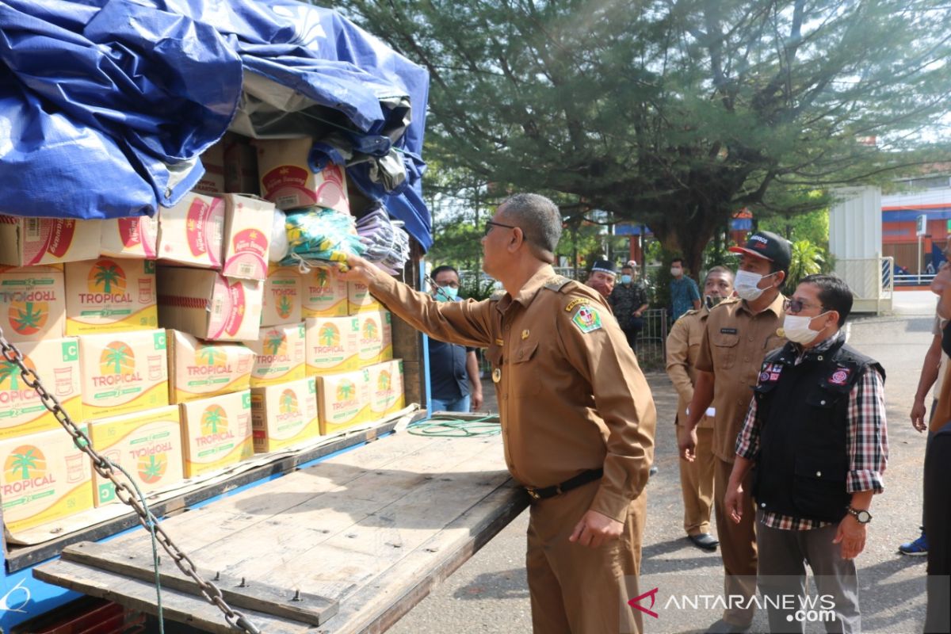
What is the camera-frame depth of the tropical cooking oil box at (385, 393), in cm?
379.7
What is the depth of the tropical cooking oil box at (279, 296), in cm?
323.2
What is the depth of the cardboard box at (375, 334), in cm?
374.0
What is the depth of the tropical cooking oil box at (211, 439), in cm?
283.6
